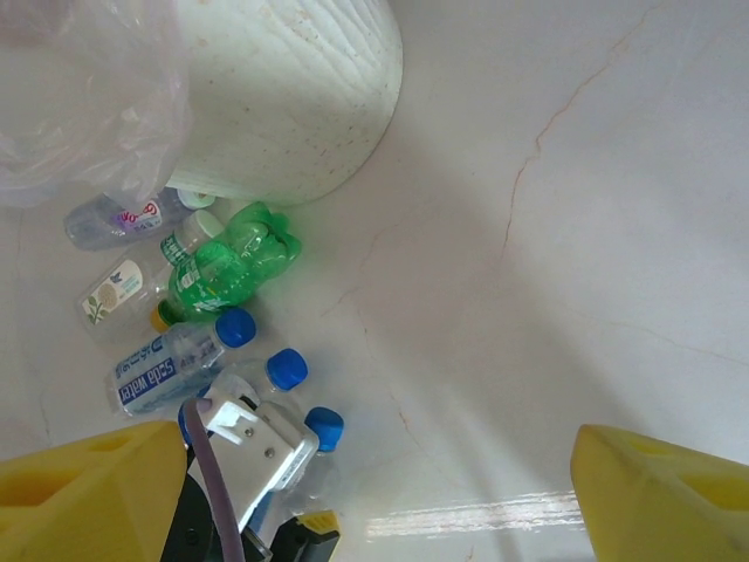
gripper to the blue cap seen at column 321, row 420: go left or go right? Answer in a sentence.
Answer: To reach the blue cap seen at column 321, row 420, the hand has to go left.
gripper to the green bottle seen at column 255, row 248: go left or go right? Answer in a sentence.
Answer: To reach the green bottle seen at column 255, row 248, the hand has to go left.
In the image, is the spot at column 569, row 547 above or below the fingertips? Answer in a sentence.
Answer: The spot at column 569, row 547 appears below the fingertips in the image.
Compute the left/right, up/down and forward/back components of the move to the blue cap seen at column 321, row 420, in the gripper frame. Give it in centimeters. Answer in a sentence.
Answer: In the end effector's own frame, reaching the blue cap seen at column 321, row 420 takes a move of 4.2 centimeters left, 17.7 centimeters down and 19.2 centimeters forward.
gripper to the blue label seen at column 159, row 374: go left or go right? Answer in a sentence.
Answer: To reach the blue label seen at column 159, row 374, the hand has to go left.
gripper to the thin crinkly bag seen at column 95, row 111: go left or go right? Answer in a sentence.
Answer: To reach the thin crinkly bag seen at column 95, row 111, the hand has to go left.
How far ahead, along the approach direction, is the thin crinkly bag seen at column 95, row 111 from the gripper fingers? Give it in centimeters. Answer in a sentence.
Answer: Depth-wise, along the approach, the thin crinkly bag seen at column 95, row 111 lies in front of the fingers by 11.7 centimeters.
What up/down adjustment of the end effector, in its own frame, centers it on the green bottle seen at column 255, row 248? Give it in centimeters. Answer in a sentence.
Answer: In the gripper's own frame, the vertical correction needed to align with the green bottle seen at column 255, row 248 is 6.8 centimeters down.
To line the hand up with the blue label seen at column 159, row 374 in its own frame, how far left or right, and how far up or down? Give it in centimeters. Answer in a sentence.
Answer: The alignment correction needed for the blue label seen at column 159, row 374 in the end effector's frame is 18.8 centimeters left and 17.8 centimeters down.
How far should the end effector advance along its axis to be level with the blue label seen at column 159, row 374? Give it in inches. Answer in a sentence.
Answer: The forward distance from the fingertips along the gripper's pointing direction to the blue label seen at column 159, row 374 is 9.7 inches.
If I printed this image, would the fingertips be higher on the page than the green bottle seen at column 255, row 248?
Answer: No.
